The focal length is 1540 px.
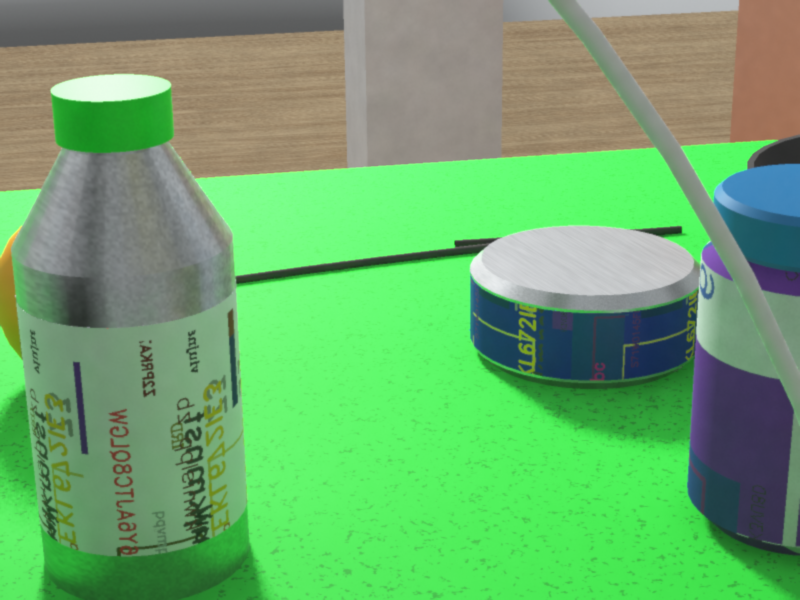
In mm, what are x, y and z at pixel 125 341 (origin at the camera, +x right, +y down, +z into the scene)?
(-68, 10, 384)

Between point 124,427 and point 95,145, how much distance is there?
72mm

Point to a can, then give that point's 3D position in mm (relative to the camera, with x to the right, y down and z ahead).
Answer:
[585,306], at (63, 2, 525)

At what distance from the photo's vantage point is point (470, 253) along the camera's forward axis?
2.212ft

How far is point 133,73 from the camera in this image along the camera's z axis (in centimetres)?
442.2

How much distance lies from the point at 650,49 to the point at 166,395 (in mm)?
4407

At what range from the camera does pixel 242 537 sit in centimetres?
42.9

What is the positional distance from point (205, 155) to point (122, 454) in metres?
3.236

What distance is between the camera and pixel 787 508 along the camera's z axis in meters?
0.420

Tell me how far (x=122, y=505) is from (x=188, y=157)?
3222 millimetres

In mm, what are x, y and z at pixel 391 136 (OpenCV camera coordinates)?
(-16, -302, 2849)

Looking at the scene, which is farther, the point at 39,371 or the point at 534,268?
the point at 534,268

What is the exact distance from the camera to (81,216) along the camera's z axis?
15.02 inches

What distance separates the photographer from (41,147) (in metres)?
3.670

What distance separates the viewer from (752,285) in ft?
0.858

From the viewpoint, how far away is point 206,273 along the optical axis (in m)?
0.391

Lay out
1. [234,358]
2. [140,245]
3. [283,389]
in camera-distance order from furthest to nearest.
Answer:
[283,389] > [234,358] > [140,245]
